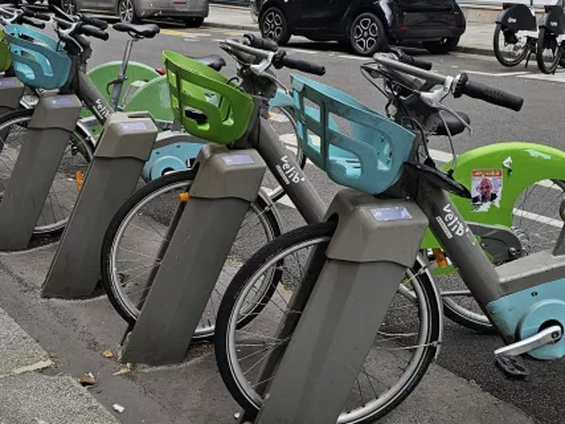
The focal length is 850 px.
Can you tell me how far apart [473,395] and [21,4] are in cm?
412

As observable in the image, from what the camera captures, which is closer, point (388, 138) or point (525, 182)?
point (388, 138)

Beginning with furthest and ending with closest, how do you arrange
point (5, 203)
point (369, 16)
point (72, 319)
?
point (369, 16) → point (5, 203) → point (72, 319)

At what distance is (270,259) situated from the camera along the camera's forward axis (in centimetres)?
257

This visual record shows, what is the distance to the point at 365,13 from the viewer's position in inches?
491

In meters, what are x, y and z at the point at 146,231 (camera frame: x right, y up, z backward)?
(-0.54, -0.07, -3.32)

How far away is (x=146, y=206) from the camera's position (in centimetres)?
327

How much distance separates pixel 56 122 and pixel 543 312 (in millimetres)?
2380

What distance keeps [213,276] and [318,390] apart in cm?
71

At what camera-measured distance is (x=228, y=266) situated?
400cm

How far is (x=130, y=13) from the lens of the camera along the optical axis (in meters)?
16.8

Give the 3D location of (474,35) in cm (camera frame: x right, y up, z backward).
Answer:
(347, 322, -1550)

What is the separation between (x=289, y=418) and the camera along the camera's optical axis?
2.53 meters

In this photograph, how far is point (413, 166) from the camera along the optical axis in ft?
8.17

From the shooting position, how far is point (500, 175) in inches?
129

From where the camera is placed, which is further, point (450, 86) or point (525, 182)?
point (525, 182)

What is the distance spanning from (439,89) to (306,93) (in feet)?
1.28

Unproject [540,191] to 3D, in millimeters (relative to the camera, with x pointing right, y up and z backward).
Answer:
(1000, 84, -3380)

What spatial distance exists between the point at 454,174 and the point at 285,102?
2.28 ft

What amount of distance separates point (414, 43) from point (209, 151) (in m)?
10.7

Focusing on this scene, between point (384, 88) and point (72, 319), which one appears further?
point (72, 319)

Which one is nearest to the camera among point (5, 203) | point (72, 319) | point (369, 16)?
point (72, 319)

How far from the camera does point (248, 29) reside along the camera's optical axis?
16.7m
